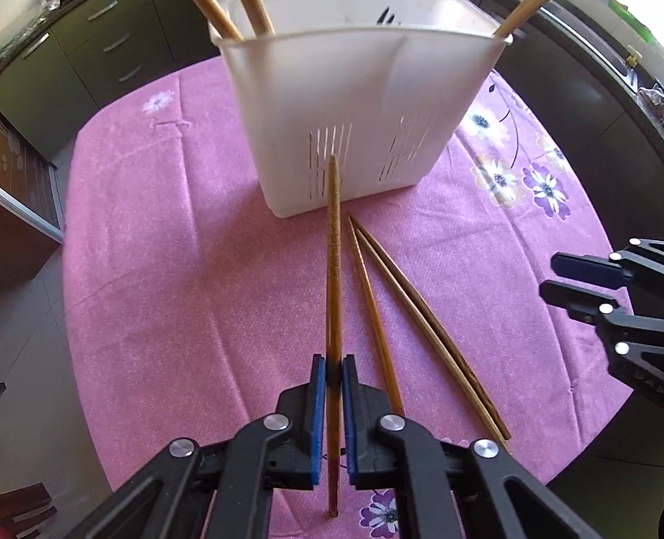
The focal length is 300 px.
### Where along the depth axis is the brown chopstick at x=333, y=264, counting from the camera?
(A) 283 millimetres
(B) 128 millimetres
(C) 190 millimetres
(B)

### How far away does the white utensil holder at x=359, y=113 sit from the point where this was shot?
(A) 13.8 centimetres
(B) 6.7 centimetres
(A)

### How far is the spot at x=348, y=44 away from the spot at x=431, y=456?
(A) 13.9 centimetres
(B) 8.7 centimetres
(A)

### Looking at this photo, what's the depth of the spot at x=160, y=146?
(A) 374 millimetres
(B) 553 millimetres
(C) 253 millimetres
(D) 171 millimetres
(C)

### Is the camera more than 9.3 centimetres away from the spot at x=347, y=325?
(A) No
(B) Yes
(B)

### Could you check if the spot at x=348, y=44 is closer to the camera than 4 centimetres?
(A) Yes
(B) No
(B)

